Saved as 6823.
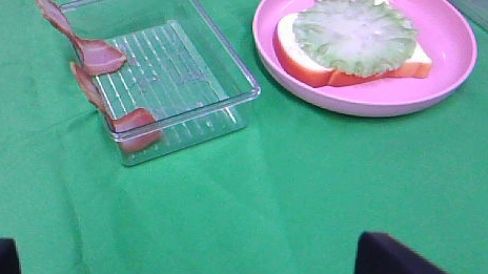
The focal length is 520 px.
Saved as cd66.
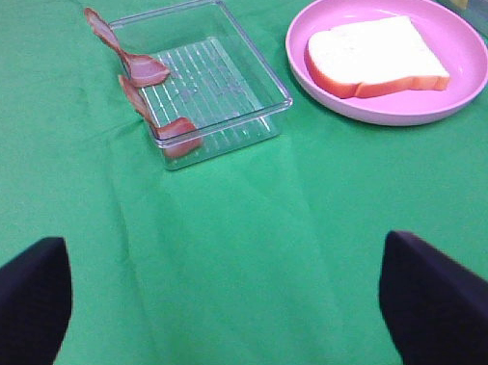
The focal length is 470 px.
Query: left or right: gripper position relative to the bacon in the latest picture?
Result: right
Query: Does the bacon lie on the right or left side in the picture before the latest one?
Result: left
